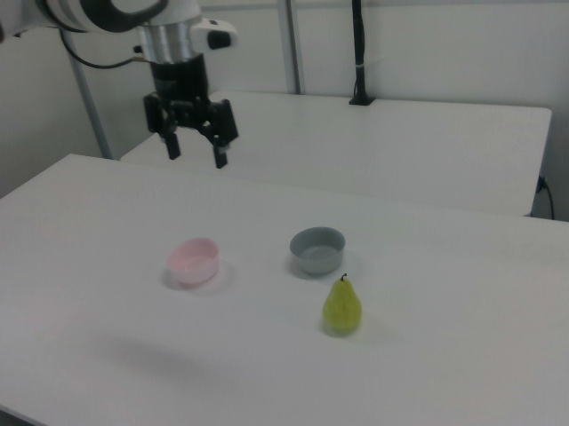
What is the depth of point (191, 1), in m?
0.701
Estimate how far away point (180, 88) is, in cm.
73.6
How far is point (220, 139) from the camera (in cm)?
78.0
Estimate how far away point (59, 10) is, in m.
0.627
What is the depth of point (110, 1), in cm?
59.8
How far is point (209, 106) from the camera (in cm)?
76.1
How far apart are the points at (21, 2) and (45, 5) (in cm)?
3.2
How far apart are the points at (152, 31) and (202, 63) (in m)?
0.084
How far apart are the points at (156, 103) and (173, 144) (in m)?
0.069
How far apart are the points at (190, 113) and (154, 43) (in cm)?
11.0
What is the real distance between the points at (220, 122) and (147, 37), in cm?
14.5
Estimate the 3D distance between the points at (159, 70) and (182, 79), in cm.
3.2
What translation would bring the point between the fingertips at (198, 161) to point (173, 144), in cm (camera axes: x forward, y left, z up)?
0.7, 4.0, 2.7
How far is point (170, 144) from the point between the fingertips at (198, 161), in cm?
5.1
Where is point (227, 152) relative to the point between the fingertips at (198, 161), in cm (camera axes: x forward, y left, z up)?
-3.6, -4.8, 1.0
